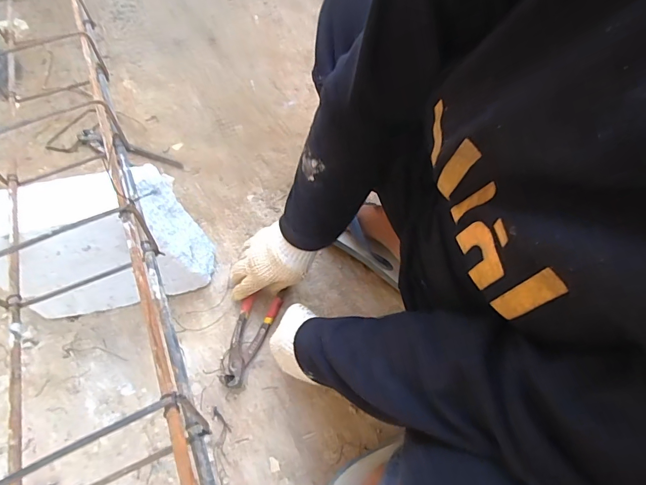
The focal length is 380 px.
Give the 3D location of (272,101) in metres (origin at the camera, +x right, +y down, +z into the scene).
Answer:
(-0.119, -0.330, 0.896)

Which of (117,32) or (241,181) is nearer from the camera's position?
(241,181)

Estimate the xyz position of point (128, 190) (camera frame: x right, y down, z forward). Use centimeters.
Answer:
(-22.2, -5.9, 43.5)

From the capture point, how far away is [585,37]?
15.2 cm

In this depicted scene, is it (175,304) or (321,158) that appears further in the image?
(175,304)

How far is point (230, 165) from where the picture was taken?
765mm

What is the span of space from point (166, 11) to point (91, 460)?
121.4 cm

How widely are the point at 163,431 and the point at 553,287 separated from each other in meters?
0.49

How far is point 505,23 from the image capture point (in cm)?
18.8

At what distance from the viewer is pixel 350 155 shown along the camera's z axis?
38.9cm

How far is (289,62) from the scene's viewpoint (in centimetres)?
98.9

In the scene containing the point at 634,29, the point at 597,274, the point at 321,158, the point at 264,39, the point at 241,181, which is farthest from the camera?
the point at 264,39

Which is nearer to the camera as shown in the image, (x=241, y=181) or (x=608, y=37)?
(x=608, y=37)

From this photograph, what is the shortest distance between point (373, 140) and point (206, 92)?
2.242ft

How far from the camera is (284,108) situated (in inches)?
33.93

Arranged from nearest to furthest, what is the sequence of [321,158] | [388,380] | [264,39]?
1. [388,380]
2. [321,158]
3. [264,39]

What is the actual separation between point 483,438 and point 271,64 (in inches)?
39.10

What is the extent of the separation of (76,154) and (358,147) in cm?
67.9

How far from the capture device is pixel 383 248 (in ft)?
1.96

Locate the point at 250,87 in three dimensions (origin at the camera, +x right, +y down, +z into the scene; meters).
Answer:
(-0.178, -0.380, 0.936)

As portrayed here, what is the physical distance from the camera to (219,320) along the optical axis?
22.25 inches

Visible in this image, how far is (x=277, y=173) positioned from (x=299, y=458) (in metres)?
0.49

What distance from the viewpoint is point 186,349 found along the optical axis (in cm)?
54.4
